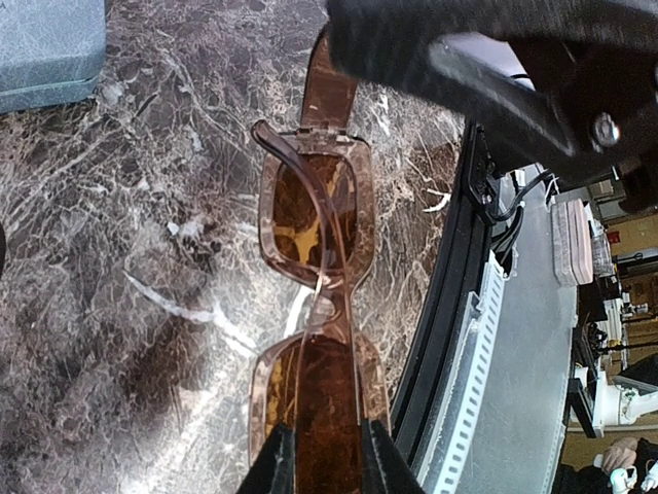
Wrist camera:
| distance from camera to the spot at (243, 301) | 17 centimeters |
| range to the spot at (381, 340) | 22 centimeters |
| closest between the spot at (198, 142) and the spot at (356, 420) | the spot at (356, 420) |
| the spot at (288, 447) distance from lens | 8 centimeters |
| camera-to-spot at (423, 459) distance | 23 centimeters |
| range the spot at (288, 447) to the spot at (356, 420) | 2 centimeters |
